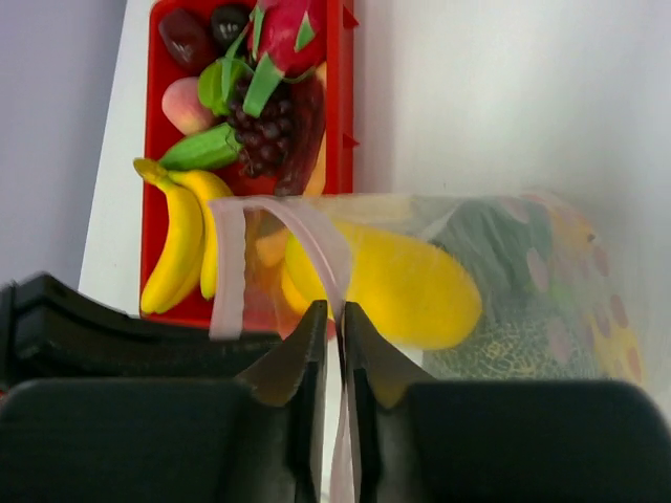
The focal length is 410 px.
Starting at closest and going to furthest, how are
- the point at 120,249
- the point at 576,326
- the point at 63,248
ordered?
the point at 576,326 < the point at 120,249 < the point at 63,248

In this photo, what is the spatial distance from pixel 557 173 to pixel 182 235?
0.399 metres

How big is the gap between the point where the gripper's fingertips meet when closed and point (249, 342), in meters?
0.080

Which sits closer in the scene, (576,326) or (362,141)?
(576,326)

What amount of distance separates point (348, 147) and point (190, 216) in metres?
0.200

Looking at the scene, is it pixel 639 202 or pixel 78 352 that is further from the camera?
pixel 639 202

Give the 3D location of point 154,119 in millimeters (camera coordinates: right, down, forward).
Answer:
(-248, -182, 545)

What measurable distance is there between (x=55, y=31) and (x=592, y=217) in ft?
2.691

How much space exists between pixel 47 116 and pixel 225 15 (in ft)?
1.277

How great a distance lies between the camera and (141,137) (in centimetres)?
66.9

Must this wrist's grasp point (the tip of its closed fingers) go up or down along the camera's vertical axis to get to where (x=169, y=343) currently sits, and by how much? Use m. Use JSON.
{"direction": "down", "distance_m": 0.021}

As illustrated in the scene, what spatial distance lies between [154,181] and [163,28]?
0.206m

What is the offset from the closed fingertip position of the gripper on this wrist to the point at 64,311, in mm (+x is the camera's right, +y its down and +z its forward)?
(-109, 3, 14)

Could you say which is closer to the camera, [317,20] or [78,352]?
[78,352]

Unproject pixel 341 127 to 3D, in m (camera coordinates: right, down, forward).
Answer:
(0.002, -0.132, 0.420)

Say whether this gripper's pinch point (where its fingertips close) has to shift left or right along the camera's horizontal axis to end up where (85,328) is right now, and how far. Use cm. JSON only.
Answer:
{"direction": "left", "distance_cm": 10.0}

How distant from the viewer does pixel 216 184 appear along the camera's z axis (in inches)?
19.72

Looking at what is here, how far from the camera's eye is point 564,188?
15.06 inches

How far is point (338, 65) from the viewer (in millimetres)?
416

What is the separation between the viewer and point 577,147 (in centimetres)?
37.9

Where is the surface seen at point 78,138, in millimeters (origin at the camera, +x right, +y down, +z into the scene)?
(-466, -209, 724)

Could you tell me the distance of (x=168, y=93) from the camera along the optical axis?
1.745 feet

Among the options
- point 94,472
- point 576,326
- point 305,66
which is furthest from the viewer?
point 305,66

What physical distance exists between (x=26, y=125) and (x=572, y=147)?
77.8 cm

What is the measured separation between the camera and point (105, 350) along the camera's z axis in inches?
6.33

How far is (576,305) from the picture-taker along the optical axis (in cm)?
34.9

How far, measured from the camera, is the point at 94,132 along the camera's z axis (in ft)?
2.447
